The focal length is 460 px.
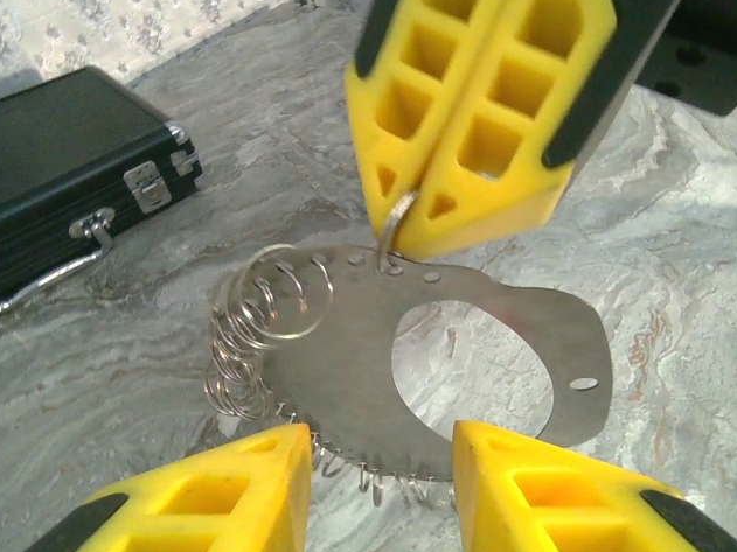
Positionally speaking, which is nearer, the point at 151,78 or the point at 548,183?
the point at 548,183

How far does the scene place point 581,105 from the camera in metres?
0.080

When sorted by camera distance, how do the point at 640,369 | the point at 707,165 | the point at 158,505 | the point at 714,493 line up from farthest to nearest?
the point at 707,165, the point at 640,369, the point at 714,493, the point at 158,505

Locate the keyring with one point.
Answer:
(343, 370)

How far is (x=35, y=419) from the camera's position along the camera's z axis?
290 millimetres

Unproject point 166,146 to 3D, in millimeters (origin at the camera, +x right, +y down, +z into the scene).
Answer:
(-166, -106, 375)

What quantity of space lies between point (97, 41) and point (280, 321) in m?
0.604

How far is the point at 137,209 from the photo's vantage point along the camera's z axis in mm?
385

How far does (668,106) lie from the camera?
18.82 inches

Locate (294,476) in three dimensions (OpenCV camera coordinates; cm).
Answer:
(-1.3, 3.4, 7.8)

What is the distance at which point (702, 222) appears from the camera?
36.5 centimetres

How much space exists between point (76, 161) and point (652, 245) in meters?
0.452

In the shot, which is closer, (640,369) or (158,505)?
(158,505)

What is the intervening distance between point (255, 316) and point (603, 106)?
9.0 cm

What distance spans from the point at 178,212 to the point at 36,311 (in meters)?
0.134

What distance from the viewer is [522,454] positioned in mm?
74

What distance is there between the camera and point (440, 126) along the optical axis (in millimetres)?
90

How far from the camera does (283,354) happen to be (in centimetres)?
12.6

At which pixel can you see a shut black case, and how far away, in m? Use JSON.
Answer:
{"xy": [63, 170], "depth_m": 0.347}
